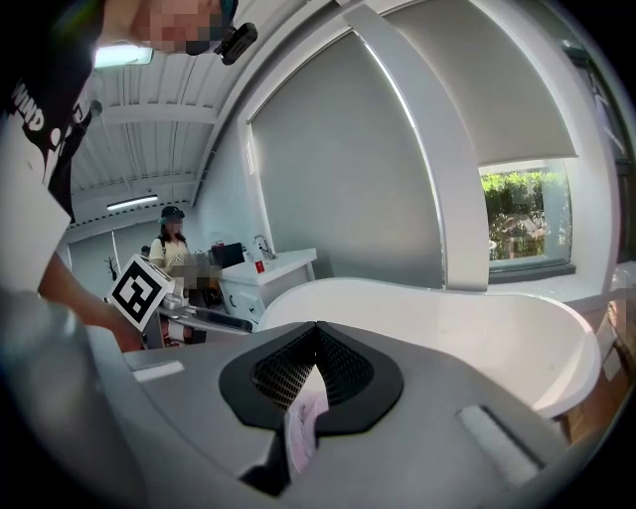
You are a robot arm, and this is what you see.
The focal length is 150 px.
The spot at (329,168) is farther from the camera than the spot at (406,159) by 30.0 cm.
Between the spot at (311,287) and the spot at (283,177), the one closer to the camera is the spot at (311,287).
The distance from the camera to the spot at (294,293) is 72.7 cm.
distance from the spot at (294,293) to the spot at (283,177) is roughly 105.2 cm
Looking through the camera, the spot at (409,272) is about 82.5 cm away.
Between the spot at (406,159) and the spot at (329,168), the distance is 51.3 cm.
